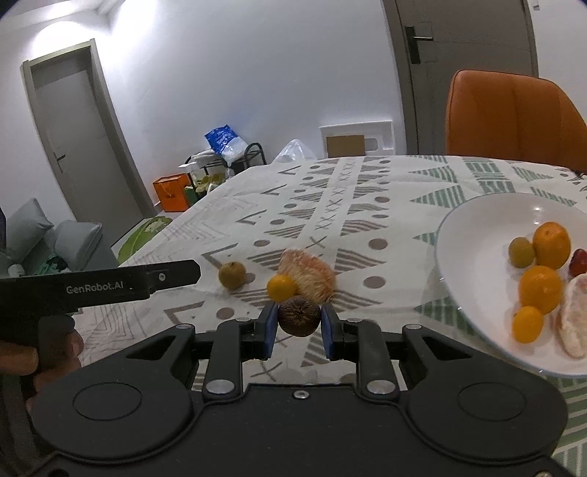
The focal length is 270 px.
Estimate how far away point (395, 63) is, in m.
1.247
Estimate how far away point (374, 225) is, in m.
0.282
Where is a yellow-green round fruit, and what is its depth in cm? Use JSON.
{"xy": [232, 275], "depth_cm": 25.6}
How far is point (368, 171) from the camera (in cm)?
41.8
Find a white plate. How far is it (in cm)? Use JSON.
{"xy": [473, 257], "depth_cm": 20.5}
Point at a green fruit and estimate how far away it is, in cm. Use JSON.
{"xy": [521, 251], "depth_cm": 17.8}
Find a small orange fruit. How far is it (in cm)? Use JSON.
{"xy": [281, 287], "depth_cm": 22.9}
